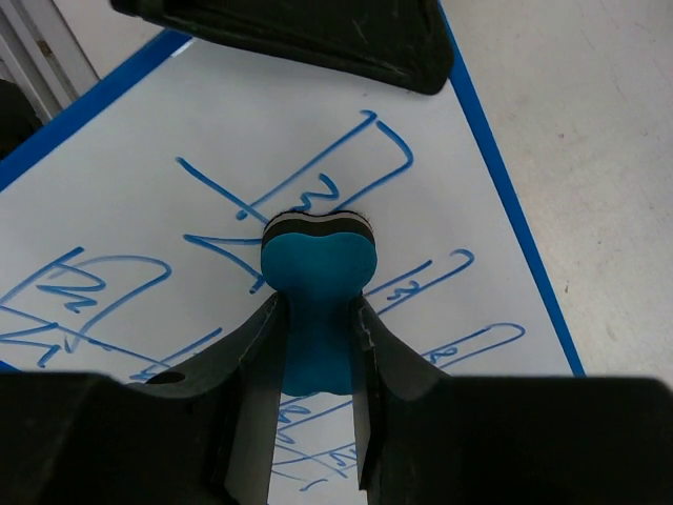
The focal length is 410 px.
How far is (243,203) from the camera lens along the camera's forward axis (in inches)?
5.55

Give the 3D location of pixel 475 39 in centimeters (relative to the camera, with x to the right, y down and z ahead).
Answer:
(8.6, -13.6, 25.3)

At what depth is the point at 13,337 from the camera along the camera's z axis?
0.162 meters

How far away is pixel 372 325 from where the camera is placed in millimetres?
113

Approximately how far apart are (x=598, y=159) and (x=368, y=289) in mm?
179

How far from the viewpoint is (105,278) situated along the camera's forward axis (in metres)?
0.152

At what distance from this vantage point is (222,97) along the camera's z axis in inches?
4.72

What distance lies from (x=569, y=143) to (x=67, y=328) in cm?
28.1

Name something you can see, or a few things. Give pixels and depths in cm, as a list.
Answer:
- blue bone-shaped eraser [317, 305]: 14.1 cm

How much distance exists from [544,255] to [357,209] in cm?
16.5

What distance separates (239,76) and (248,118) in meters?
0.012

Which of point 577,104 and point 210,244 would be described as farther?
point 577,104

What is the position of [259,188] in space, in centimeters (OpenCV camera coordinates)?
(-2.6, -2.3, 13.8)

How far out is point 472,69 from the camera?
256 millimetres

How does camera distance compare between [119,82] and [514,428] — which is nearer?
[514,428]

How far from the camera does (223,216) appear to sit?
0.143 meters

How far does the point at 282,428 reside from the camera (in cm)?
22.2

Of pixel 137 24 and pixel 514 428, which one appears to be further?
pixel 137 24
